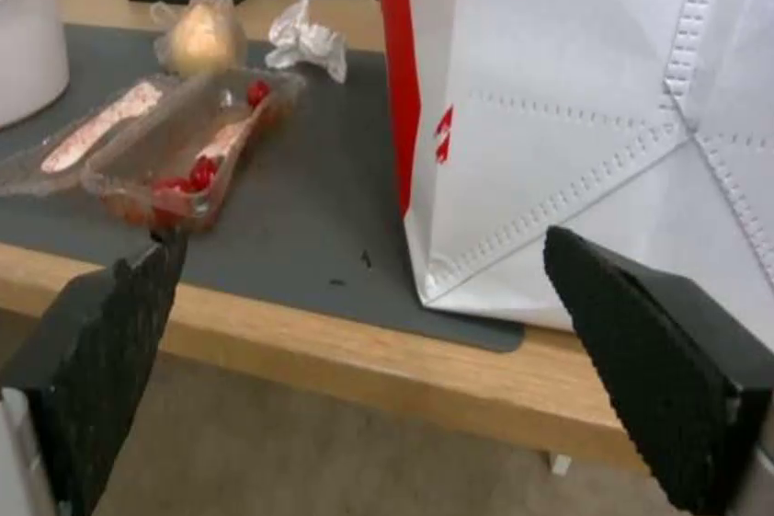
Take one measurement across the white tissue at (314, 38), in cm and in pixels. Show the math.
Real span ≈ 9.3 cm
Opposite edges: (270, 29), (345, 45)
Span in the image = √((345 − 270)² + (45 − 29)²) = 77 px
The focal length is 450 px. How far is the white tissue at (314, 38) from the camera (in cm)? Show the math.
Depth = focal length × real span / span in the image = 450 × 9.3 / 77 = 54.4 cm
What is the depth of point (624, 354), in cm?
9.6
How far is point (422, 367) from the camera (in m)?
0.237
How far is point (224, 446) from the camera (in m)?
1.079
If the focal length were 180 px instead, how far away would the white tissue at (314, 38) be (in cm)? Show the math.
Depth = focal length × real span / span in the image = 180 × 9.3 / 77 = 21.7 cm
